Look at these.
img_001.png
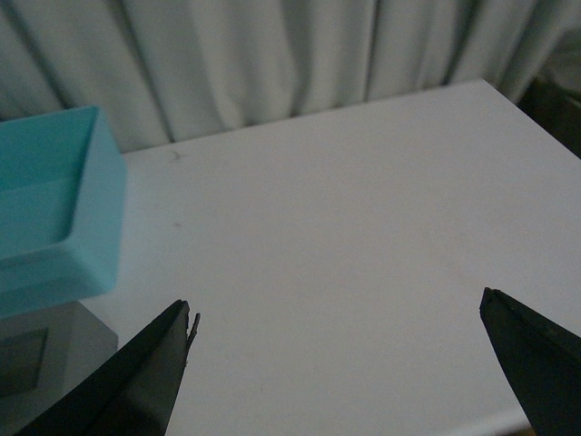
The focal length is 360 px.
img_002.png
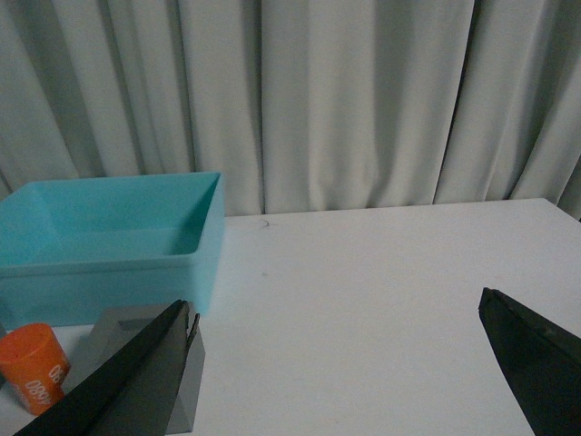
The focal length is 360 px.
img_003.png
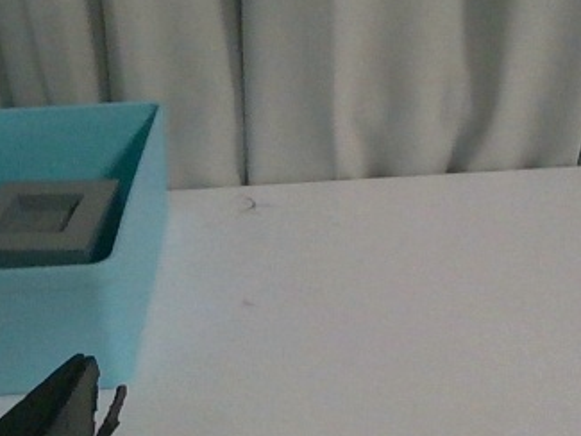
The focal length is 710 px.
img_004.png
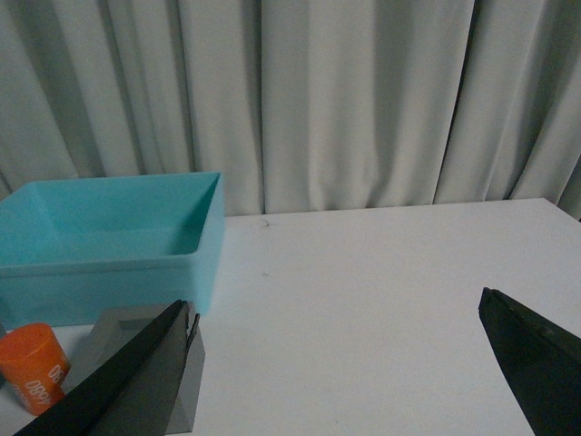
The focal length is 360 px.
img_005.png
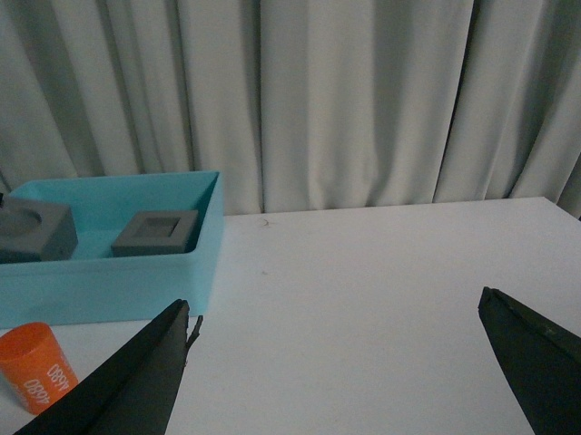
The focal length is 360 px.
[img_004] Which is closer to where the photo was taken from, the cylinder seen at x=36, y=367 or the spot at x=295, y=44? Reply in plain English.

Of the cylinder seen at x=36, y=367 and the spot at x=295, y=44, nearest the camera position is the cylinder seen at x=36, y=367.

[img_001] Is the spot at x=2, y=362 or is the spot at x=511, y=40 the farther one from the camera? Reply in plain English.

Of the spot at x=2, y=362 and the spot at x=511, y=40, the one sitting further away is the spot at x=511, y=40.

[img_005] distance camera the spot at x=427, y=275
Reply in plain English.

The spot at x=427, y=275 sits 0.513 meters from the camera.

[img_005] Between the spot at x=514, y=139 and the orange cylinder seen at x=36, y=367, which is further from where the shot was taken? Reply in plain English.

Of the orange cylinder seen at x=36, y=367 and the spot at x=514, y=139, the one with the larger depth is the spot at x=514, y=139.

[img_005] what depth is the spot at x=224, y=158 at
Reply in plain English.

The scene depth at the spot at x=224, y=158 is 0.609 meters.

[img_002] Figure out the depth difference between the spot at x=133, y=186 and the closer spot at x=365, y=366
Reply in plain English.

Relative to the camera, the spot at x=133, y=186 is deeper than the spot at x=365, y=366 by 0.209 meters.

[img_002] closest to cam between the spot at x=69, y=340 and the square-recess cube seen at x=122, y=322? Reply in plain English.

Between the square-recess cube seen at x=122, y=322 and the spot at x=69, y=340, the nearer to the camera turns out to be the square-recess cube seen at x=122, y=322.

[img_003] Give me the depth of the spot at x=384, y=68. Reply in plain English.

Measured from the camera, the spot at x=384, y=68 is 0.623 meters away.

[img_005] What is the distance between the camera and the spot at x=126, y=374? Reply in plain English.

The scene depth at the spot at x=126, y=374 is 0.070 meters.

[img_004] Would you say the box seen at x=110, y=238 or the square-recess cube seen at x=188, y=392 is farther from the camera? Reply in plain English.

Of the pair the box seen at x=110, y=238 and the square-recess cube seen at x=188, y=392, the one farther out is the box.

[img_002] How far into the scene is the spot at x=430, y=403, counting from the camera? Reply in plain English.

The estimated depth of the spot at x=430, y=403 from the camera is 0.352 meters.

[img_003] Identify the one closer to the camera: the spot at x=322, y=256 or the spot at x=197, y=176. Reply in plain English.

The spot at x=322, y=256 and the spot at x=197, y=176 differ in depth, and the closer of them is the spot at x=322, y=256.

